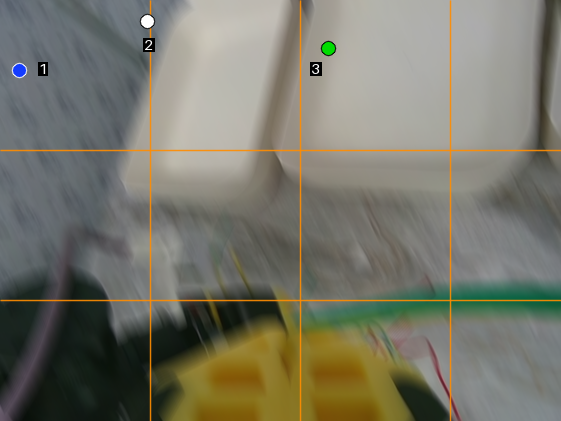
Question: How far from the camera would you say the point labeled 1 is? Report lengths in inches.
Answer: About 23.8 in

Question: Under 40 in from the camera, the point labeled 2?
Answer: Yes

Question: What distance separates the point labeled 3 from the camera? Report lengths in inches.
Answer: About 19.4 in

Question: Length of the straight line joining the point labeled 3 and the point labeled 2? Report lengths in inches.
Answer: About 16.6 in

